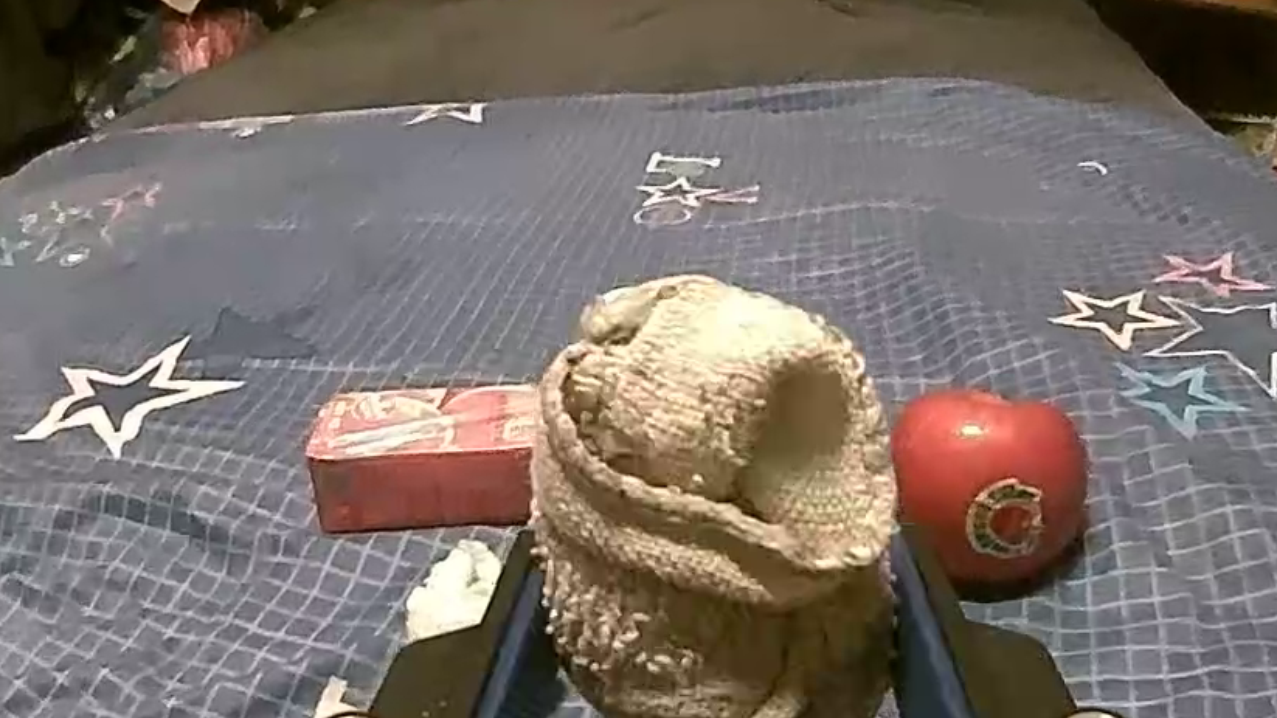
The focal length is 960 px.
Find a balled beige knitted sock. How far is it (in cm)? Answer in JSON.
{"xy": [711, 510], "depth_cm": 9.8}
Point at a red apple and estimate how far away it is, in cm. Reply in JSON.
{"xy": [990, 487], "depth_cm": 32.1}
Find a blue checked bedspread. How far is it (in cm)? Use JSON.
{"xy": [564, 239], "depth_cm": 66.1}
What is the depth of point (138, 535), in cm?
36.0
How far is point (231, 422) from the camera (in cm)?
44.9
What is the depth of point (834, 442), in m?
0.104
